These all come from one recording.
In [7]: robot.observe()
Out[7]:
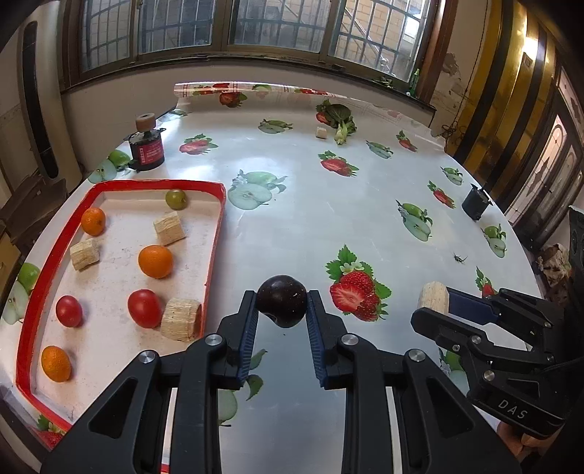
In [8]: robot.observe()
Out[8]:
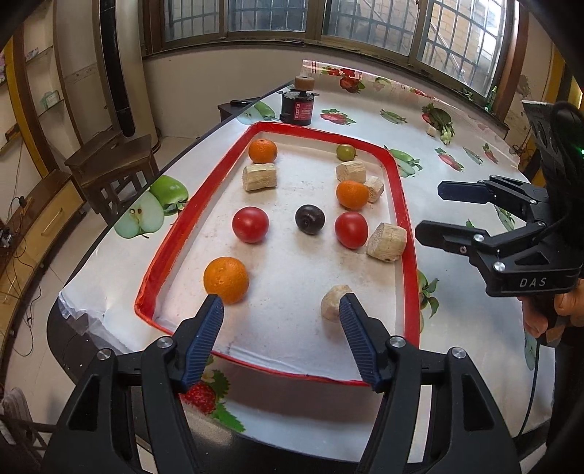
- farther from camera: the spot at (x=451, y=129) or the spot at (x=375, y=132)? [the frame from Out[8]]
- The spot at (x=451, y=129), it's more distant.
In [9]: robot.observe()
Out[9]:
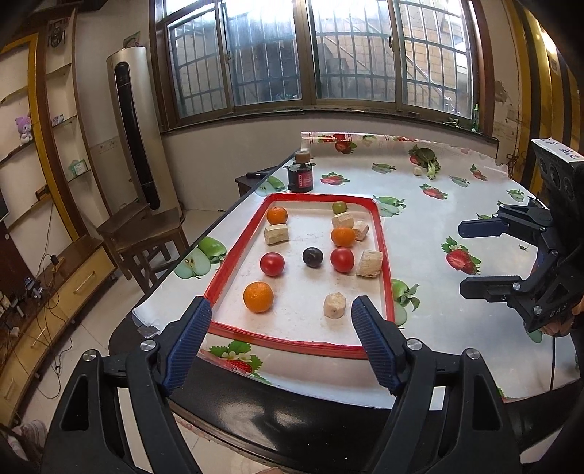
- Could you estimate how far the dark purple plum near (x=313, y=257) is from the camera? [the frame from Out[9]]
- About 11.5 inches.
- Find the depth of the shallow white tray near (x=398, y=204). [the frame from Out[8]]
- The shallow white tray near (x=398, y=204) sits about 8.9 inches away.
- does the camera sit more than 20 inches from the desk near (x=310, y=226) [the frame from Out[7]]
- no
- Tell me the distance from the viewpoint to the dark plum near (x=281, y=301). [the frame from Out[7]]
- 4.4 inches or so.
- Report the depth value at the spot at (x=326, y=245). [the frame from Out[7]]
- Looks like 10.3 inches.
